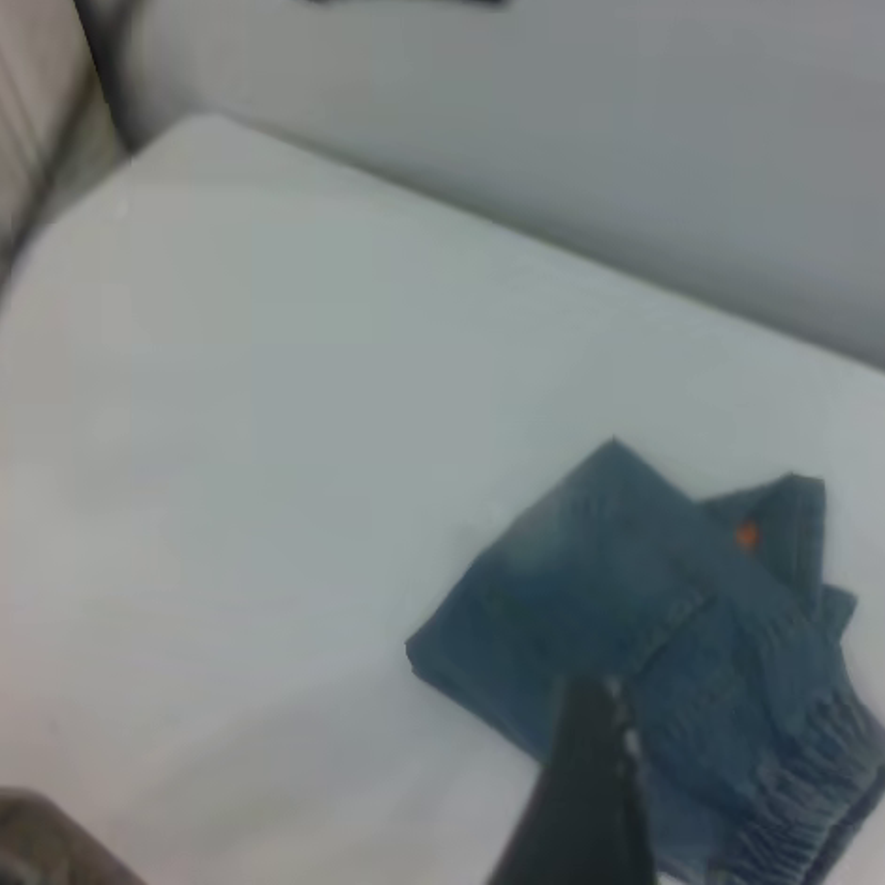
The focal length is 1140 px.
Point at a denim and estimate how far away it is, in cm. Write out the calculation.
Position in the image: (624, 579)
Endpoints: (530, 509), (883, 789)
Apparent span = sqrt((883 - 530)**2 + (789 - 509)**2) = 451 px
Real span ~ 27.3 cm
Distance from the camera = focal length * real span / apparent span = 1140 * 27.3 / 451 = 69.0 cm
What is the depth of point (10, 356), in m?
1.008
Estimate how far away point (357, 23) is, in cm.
97.5
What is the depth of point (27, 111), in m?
1.149
